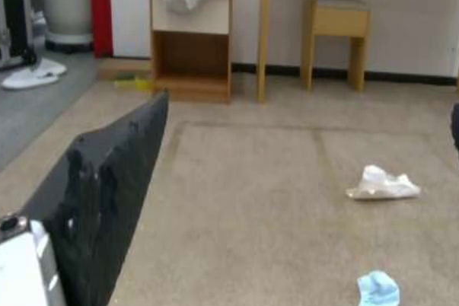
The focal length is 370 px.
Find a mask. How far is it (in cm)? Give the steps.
Location: (379, 293)
Edges: (359, 294), (400, 294)
Span in pixels = 400 - 359 = 41 px
Physical span ~ 9.9 cm
Distance from the camera = focal length * physical span / span in pixels = 370 * 9.9 / 41 = 89.3 cm
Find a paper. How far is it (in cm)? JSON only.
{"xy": [382, 183], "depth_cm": 126.8}
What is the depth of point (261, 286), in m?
0.934
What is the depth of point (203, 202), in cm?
121.6
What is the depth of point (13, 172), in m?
1.248
